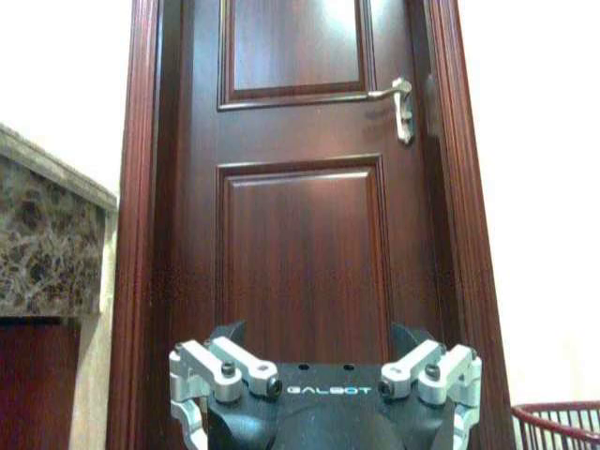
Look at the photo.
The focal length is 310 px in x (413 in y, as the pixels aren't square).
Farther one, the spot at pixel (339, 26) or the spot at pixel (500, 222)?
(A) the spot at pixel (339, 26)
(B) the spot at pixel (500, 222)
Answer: A
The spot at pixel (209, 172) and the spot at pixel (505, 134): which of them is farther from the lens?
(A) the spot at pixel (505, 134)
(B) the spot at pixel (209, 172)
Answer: B
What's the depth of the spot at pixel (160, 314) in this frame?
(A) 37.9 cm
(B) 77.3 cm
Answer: B
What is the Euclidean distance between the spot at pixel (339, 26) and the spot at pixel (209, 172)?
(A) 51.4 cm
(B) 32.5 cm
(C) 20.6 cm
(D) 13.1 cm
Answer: A
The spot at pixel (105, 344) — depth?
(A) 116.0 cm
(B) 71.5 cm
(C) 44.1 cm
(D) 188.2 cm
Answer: B
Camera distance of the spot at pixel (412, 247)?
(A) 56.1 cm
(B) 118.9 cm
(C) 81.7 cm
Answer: C
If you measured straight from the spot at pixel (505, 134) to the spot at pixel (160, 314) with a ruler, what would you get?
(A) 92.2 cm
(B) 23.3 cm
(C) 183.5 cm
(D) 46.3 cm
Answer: A
